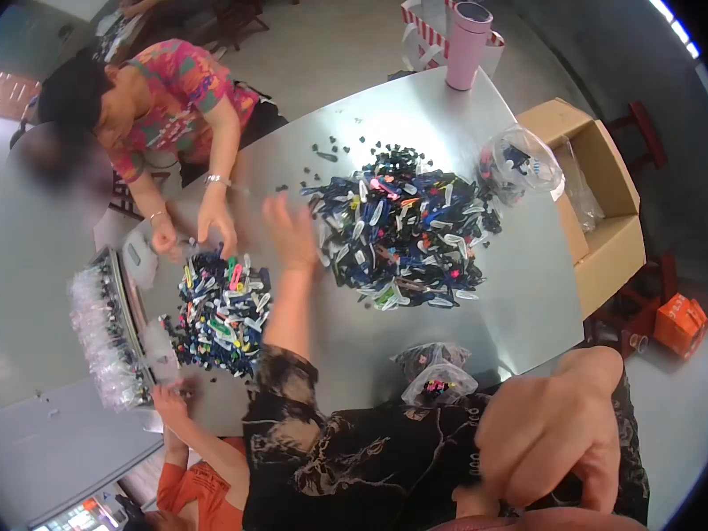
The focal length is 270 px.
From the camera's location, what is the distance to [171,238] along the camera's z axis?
19.52 inches

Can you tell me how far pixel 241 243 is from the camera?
0.617 meters

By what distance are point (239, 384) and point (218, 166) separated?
0.535m

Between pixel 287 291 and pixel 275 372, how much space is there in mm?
141

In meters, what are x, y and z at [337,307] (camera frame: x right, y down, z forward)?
(-0.037, 0.095, 0.620)

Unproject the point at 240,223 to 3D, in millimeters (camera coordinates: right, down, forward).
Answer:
(-273, -102, 612)

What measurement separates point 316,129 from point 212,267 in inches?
15.79

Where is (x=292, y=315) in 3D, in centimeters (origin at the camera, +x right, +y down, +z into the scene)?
(-10.2, 8.3, 43.9)

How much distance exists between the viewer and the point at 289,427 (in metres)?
0.285

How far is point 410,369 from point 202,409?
57.3cm

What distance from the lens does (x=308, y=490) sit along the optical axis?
20.4cm

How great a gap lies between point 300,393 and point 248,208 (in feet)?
1.427

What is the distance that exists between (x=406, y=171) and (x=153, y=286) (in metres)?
0.735

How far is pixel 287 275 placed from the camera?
45.4 centimetres

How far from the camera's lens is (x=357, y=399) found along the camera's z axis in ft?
1.879

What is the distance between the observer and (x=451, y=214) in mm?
472

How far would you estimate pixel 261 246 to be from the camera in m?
0.596

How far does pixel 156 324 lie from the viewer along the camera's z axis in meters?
0.643
